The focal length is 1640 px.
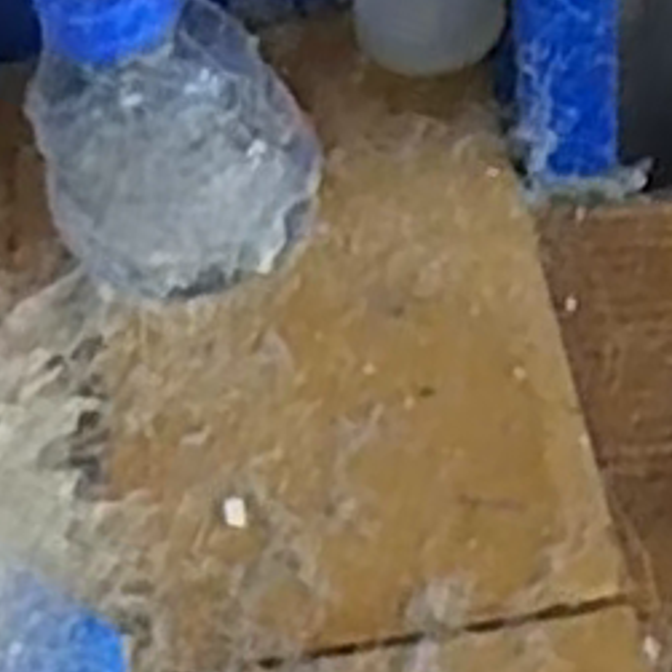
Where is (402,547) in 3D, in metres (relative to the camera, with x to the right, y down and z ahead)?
(0.019, 0.059, 0.465)

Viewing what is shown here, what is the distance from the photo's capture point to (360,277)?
0.520 m

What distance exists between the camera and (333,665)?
447 millimetres

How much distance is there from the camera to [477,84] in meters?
0.555

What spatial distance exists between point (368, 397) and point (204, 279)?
0.065 m

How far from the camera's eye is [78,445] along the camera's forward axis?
496 millimetres

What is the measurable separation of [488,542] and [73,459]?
126 millimetres

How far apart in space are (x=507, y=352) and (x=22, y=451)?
0.148 metres

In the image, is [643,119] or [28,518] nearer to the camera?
[28,518]

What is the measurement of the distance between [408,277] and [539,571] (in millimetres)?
109

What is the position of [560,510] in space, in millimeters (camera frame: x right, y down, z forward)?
(63, 48, 464)

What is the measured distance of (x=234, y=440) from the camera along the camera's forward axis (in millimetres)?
492

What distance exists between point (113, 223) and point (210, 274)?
3.5cm

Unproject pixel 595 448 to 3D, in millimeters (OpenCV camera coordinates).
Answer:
(76, 33, 484)

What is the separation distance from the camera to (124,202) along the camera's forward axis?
1.623ft

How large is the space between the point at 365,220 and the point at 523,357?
0.242 feet

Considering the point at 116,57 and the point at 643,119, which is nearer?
the point at 116,57

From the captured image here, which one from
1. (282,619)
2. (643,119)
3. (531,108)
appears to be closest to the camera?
(282,619)

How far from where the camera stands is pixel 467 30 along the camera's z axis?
1.796 feet

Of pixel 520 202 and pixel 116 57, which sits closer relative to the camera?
pixel 116 57

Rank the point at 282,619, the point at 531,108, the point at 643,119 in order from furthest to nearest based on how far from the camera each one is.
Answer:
the point at 643,119
the point at 531,108
the point at 282,619

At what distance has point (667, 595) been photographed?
455mm

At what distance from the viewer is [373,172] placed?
54.2cm
